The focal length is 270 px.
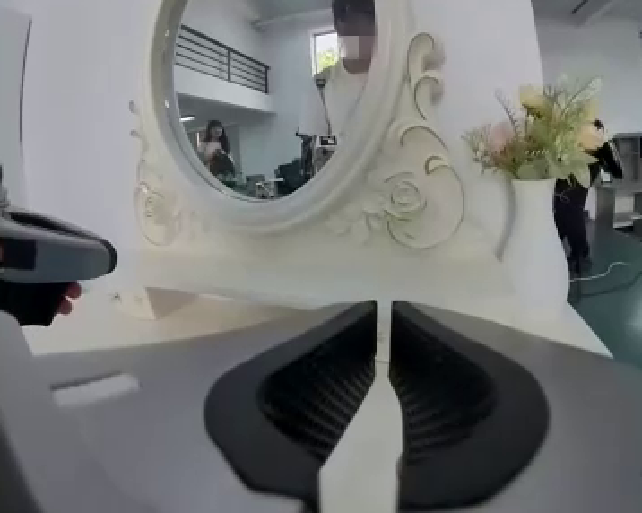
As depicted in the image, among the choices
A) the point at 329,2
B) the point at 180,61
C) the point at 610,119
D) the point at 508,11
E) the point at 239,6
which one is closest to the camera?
the point at 508,11

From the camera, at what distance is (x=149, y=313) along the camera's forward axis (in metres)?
0.535

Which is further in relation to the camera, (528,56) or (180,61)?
(180,61)

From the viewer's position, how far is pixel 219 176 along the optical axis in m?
0.532

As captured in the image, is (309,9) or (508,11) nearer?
(508,11)

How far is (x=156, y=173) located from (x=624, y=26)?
15.217ft

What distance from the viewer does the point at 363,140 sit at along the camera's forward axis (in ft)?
1.200

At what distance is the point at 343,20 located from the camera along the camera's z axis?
33.2 cm

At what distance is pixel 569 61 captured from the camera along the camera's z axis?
66.51 inches

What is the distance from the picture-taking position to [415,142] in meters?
0.348

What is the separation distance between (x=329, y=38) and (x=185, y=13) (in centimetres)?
39.3

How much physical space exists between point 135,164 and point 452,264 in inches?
27.03

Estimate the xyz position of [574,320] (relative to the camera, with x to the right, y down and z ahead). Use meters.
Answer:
(0.360, 0.124, 0.308)

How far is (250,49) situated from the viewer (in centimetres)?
43.9

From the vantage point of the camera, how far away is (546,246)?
297 millimetres

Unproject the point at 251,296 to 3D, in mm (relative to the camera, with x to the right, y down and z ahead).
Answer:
(-99, 59, 414)

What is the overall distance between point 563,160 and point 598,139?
0.193ft

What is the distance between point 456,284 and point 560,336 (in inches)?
6.87

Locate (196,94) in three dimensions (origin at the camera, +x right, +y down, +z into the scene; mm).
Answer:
(-286, -324, 510)

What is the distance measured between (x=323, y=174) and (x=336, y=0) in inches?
11.94

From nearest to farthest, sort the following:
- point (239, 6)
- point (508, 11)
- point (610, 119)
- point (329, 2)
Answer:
point (508, 11) < point (329, 2) < point (239, 6) < point (610, 119)

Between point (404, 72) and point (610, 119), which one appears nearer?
point (404, 72)

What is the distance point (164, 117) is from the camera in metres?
0.515
